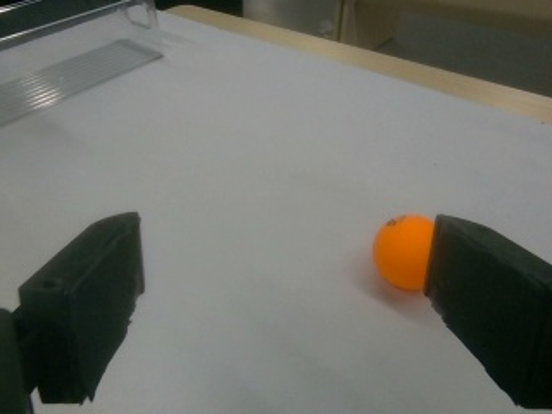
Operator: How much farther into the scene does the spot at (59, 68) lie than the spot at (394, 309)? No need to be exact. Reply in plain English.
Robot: 15 centimeters behind.
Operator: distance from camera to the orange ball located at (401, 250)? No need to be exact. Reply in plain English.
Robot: It's roughly 20 centimeters from the lens.
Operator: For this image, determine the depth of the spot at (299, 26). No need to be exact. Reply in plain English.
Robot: It's about 231 centimeters away.
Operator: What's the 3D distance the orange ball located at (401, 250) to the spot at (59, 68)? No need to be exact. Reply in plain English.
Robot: That's roughly 37 centimeters.
